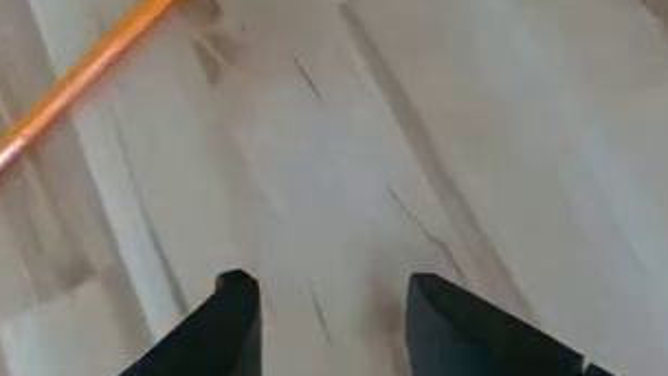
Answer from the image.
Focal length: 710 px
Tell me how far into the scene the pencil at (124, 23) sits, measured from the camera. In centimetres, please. 22.2 cm
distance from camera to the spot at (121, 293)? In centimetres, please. 20.3 cm
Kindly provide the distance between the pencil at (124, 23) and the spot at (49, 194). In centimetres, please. 5.9 cm
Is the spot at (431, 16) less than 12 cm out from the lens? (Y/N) N
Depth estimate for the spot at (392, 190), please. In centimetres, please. 20.0 cm
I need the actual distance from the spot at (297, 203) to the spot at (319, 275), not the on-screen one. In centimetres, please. 2.2 cm
